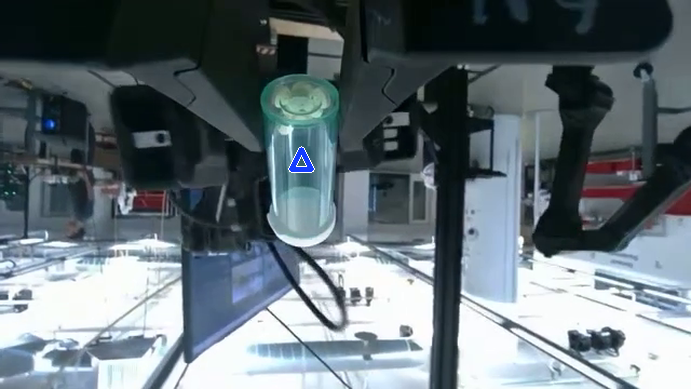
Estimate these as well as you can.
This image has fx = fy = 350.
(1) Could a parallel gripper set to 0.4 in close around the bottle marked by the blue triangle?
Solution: No.
